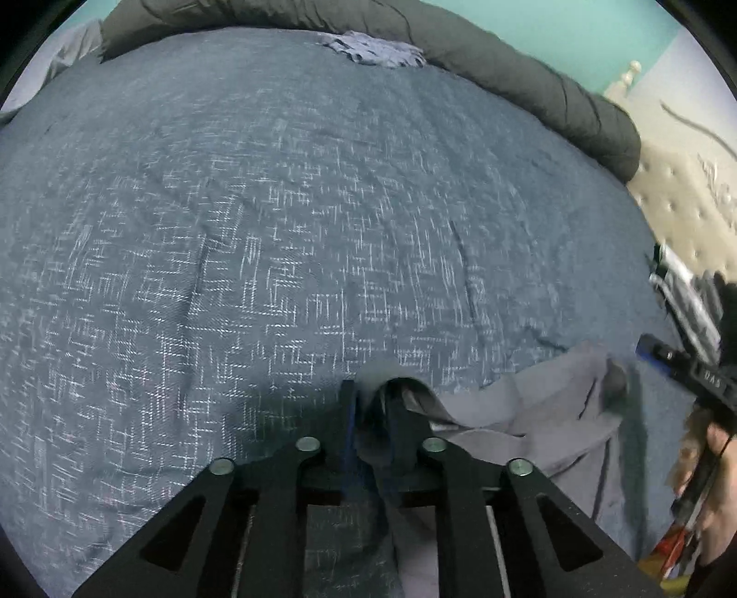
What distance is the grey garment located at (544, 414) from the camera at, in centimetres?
~18.5 cm

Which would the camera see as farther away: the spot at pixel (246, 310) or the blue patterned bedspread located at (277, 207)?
the blue patterned bedspread located at (277, 207)

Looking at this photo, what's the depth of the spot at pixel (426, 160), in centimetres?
~25.9 cm

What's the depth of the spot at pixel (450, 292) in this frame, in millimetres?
~196 mm

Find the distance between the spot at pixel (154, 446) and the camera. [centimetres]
~10.1 cm

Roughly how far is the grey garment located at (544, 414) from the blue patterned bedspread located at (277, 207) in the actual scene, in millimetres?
~252 mm

